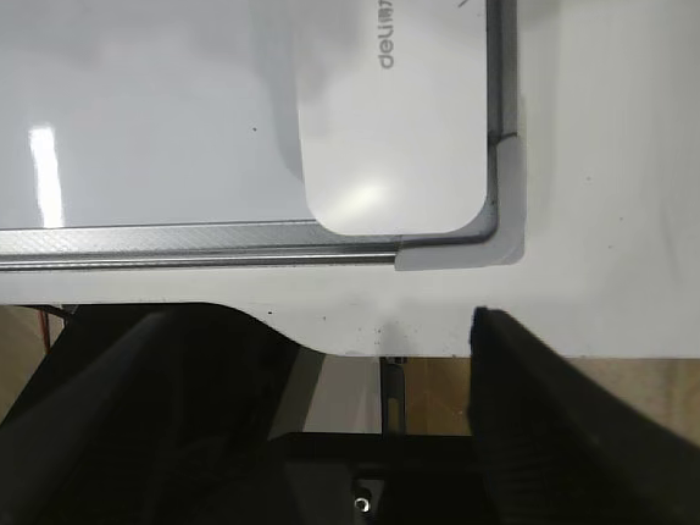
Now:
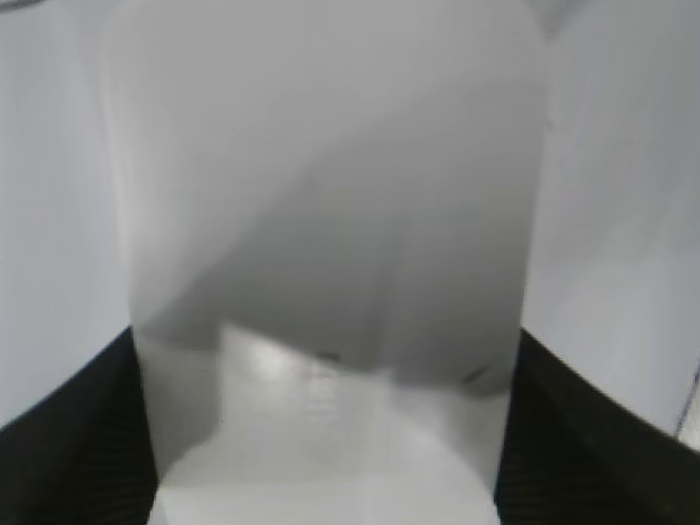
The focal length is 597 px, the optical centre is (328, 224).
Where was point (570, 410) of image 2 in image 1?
on the gripper
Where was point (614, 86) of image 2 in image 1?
out of view
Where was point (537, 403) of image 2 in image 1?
on the gripper
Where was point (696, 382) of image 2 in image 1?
out of view
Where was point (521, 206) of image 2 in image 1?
out of view
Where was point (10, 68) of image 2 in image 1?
out of view
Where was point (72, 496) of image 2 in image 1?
on the gripper
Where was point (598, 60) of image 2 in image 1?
out of view
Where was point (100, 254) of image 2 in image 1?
out of view
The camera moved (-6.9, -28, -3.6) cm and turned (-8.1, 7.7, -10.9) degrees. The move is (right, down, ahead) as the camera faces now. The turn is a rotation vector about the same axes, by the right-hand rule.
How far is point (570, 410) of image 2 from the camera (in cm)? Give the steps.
Same point in image 1: it moves with the camera, so can't triangulate
Depth ~ 8.0 cm
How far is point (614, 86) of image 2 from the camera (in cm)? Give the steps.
Same point in image 1: out of view, so can't triangulate
Depth ~ 18.1 cm
